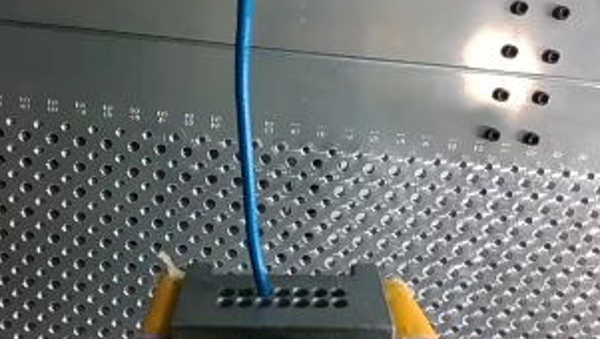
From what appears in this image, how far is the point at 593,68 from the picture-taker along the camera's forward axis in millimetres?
451

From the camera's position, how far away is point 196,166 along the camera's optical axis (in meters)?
0.456

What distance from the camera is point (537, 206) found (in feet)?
1.561

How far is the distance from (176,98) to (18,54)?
115mm

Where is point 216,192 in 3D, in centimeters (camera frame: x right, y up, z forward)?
(-6.5, -1.8, 46.1)

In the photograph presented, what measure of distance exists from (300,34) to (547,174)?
0.217 m

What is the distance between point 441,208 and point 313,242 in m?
0.103

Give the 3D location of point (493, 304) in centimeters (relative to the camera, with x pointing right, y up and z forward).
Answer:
(15.9, -11.1, 49.6)

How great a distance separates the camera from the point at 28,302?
0.480 metres

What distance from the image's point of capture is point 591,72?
451 millimetres

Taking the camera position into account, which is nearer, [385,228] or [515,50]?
[515,50]

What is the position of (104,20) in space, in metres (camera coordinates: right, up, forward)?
(-0.138, 0.104, 0.426)

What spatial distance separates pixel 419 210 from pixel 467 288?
0.263ft

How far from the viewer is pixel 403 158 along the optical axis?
1.513 ft

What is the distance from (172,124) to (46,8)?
0.116 meters

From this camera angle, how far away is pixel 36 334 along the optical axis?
48.4cm

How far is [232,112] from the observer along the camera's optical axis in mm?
447

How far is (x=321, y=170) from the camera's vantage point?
46.1cm

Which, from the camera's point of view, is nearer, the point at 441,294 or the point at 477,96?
the point at 477,96

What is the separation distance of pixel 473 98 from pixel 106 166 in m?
0.280

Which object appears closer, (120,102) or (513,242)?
(120,102)
